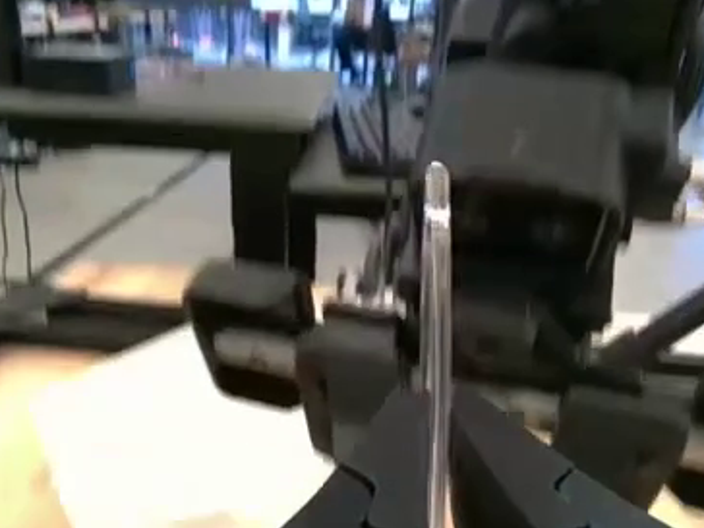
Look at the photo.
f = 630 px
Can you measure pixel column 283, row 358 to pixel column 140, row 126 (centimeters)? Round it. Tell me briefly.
Roughly 71 centimeters.

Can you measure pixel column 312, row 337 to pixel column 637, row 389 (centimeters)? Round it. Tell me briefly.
Roughly 8 centimeters.

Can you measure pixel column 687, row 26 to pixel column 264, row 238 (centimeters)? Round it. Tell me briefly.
Roughly 73 centimeters.

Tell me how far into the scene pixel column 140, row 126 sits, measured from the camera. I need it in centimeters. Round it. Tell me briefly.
That's 82 centimeters.

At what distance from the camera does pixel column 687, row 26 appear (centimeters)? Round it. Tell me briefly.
It's about 17 centimeters away.

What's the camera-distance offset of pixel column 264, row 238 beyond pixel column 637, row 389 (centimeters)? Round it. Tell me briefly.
Around 72 centimeters, I think.

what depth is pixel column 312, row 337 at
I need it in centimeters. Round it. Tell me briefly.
It's about 17 centimeters away.

